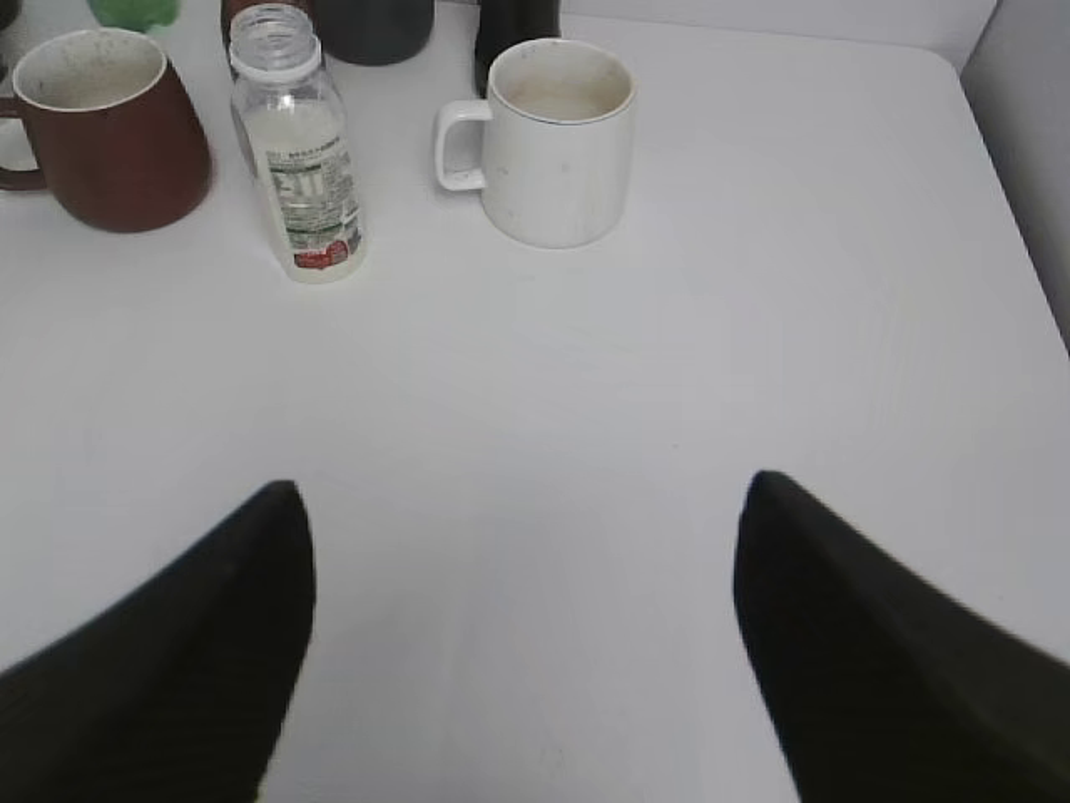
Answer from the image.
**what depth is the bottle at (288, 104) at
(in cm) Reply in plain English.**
Along the camera's viewing axis, the bottle at (288, 104) is 36.4cm out.

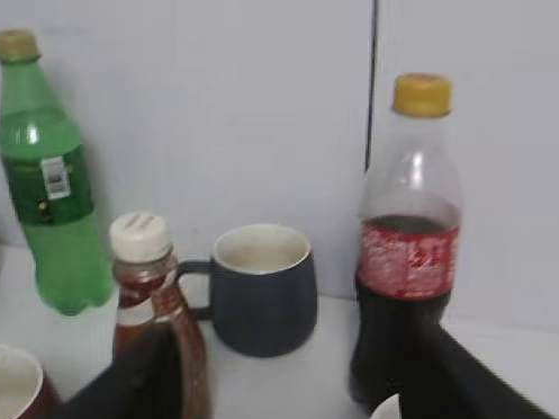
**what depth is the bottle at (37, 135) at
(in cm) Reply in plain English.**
Along the camera's viewing axis, the bottle at (37, 135) is 40.4cm out.

